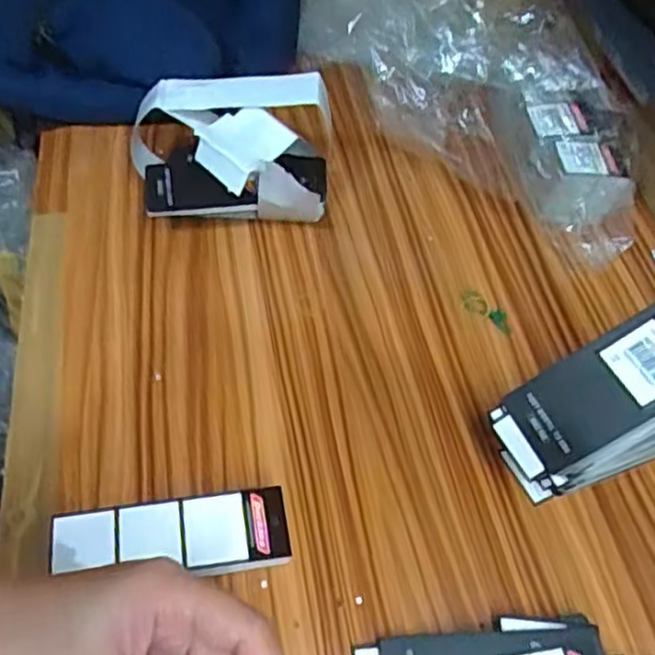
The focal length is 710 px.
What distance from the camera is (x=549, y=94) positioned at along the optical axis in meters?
0.562

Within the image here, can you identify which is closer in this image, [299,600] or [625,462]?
[299,600]

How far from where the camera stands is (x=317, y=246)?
1.700 ft

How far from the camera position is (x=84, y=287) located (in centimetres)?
47.2

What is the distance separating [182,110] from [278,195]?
0.091 m

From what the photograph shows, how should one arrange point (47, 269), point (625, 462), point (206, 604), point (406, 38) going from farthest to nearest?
point (406, 38)
point (47, 269)
point (625, 462)
point (206, 604)

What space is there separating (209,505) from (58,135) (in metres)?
0.339

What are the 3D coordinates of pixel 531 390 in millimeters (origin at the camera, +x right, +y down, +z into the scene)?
(112, 34, 403)

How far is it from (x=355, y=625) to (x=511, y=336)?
22.1cm

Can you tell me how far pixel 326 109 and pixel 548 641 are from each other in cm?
34.4

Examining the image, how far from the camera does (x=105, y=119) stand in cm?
58.2

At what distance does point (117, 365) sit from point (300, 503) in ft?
0.475

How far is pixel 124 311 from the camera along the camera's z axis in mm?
468

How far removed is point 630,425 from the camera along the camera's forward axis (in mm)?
378

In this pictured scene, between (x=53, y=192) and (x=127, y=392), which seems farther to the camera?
(x=53, y=192)

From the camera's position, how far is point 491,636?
37.5 centimetres

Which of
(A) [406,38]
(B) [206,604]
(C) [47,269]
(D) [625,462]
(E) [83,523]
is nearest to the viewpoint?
(B) [206,604]

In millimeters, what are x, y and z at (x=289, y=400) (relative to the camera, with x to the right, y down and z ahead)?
(-25, 45, 452)

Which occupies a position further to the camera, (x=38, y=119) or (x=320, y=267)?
(x=38, y=119)

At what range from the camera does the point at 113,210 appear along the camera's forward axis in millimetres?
512

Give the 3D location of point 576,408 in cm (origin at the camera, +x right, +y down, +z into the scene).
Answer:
(13.2, 4.2, 39.3)

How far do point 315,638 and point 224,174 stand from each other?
10.71 inches

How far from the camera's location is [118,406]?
434mm
